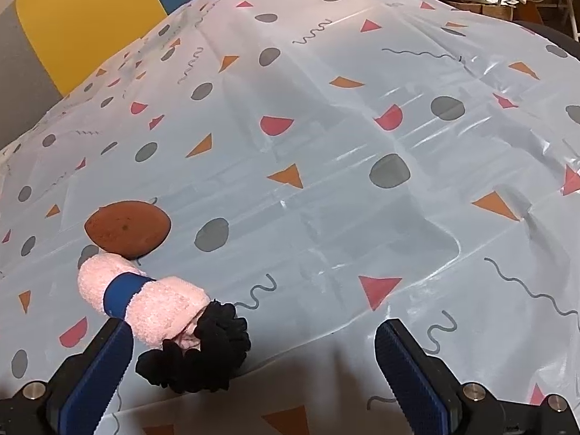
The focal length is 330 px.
### the brown oval sponge at pixel (131,227), width
0.046 m

### Depth comparison between the cloth at pixel (352,152) and the black scrunchie at pixel (208,366): which is farther?
the cloth

### Tell me the distance from the viewpoint to the brown oval sponge at pixel (131,227).
0.249 m

